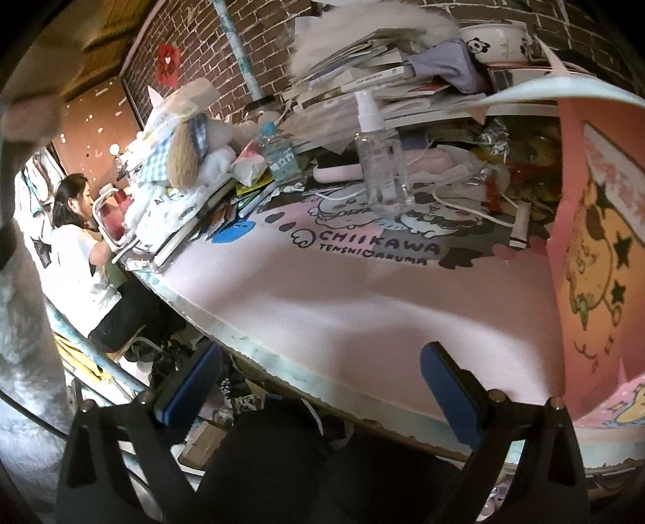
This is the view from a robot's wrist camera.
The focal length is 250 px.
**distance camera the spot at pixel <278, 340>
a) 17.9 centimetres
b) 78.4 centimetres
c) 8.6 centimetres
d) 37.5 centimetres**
a)

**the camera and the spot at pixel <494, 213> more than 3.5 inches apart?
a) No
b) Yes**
b)

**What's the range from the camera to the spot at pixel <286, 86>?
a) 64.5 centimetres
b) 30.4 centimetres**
a)

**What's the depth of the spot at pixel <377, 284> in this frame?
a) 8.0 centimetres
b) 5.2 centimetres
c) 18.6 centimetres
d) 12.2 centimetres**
c)

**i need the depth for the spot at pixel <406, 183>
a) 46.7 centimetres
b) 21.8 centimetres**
b)

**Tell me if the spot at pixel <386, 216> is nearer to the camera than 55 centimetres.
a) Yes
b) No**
a)

